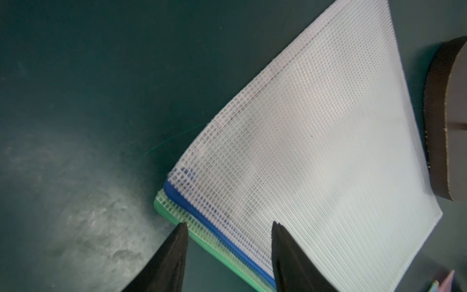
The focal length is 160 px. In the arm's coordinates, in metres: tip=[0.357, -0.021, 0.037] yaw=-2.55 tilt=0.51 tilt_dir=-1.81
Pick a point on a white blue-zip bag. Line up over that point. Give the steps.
White blue-zip bag: at (315, 151)
Spot straight below the gripper: (220, 214)
Gap right in the image ≈ 0.085 m
Gap up in the image ≈ 0.037 m
Image right, in the arm's axes = (cos(yaw), sin(yaw)) = (cos(-2.55), sin(-2.55)) = (-0.830, -0.558)
Image up, in the arm's axes = (-sin(yaw), cos(yaw)) = (0.558, -0.830)
Move = gap right · image right + gap up · image up = 0.085 · (-0.830, -0.558) + 0.037 · (0.558, -0.830) = (-0.050, -0.078) m
New position = tip + move = (0.357, -0.021) + (-0.050, -0.078) = (0.307, -0.099) m
Distance to move = √((-0.050)² + (-0.078)²) = 0.093 m
Lined up before moving (within 0.02 m)? 0.093 ≥ 0.02, so no
